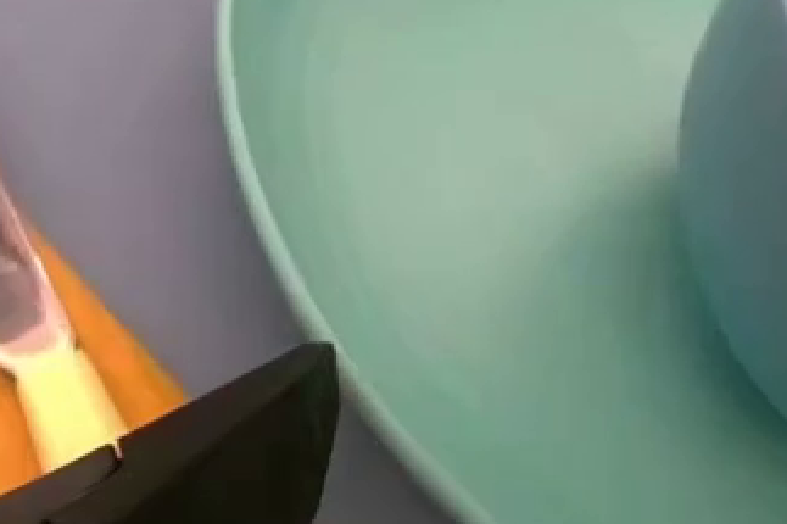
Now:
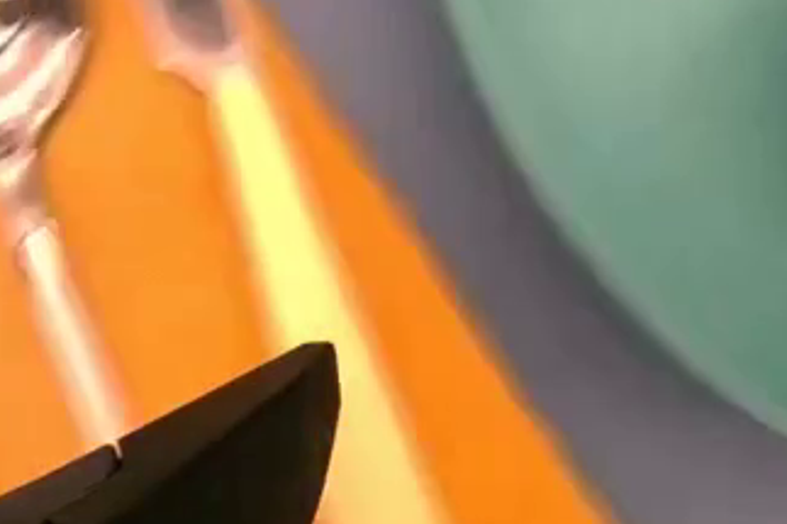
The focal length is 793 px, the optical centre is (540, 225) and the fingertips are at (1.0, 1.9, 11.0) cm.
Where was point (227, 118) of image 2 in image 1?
[31, 393]
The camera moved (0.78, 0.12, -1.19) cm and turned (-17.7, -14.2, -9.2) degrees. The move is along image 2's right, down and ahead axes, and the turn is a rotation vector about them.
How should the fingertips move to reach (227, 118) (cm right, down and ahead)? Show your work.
Match in image 1: (31, 393)
Lens distortion: too large to triangulate
Depth by eye: about 13.8 cm
Right of the camera = (x - centre x) * depth / focal length = (227 - 540) * 13.8 / 793 = -5.4 cm
Down from the camera = (y - centre y) * depth / focal length = (118 - 225) * 13.8 / 793 = -1.9 cm
Offset = (right, down, depth) - fingertips = (-5.4, -1.9, 13.8) - (1.0, 1.9, 11.0) = (-6.4, -3.8, 2.8) cm
Between the fingers? no
